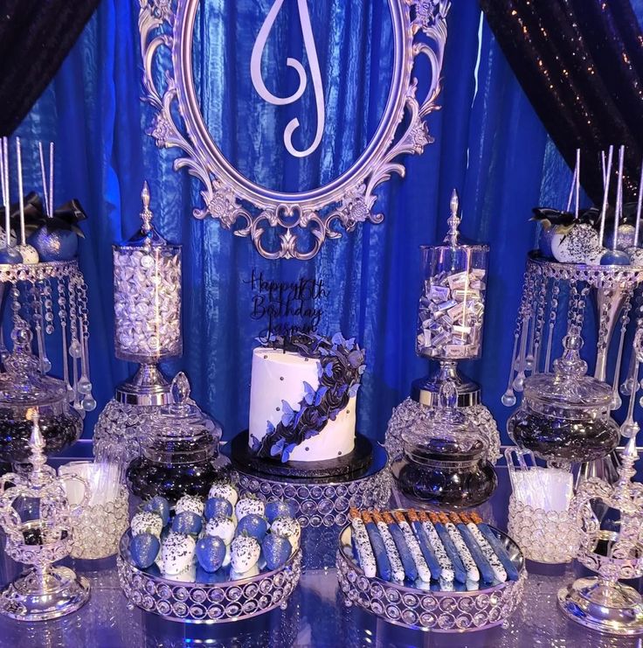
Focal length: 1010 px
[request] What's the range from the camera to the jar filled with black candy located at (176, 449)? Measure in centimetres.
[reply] Approx. 178.4 cm
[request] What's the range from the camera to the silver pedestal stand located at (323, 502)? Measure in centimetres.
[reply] Approx. 180.6 cm
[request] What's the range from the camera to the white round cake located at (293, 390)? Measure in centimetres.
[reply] Approx. 183.9 cm
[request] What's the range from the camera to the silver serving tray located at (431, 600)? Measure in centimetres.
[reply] Approx. 154.2 cm
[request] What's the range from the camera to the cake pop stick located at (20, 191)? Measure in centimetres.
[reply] Approx. 182.4 cm
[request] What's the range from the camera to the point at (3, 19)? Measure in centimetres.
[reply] Approx. 184.7 cm
